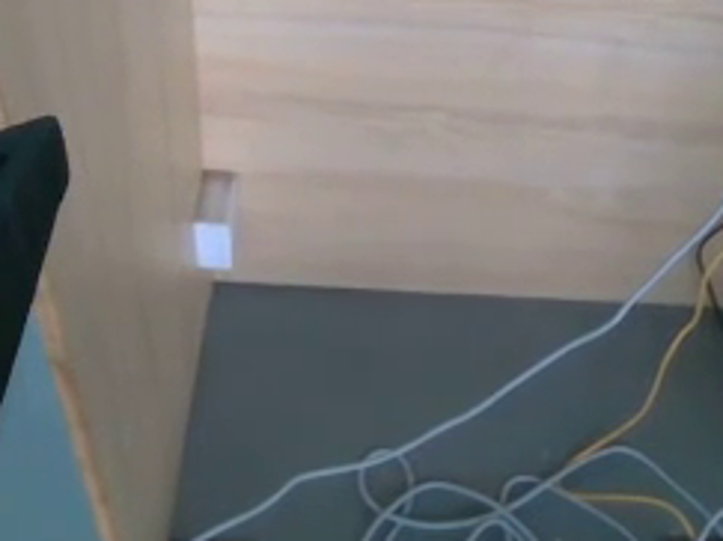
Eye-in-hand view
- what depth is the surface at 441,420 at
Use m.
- Close to 1.27 m.
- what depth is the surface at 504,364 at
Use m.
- Close to 1.32 m.
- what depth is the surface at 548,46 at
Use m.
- Close to 1.06 m.
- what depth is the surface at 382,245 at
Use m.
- Close to 1.31 m.
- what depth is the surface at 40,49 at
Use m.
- Close to 0.51 m.
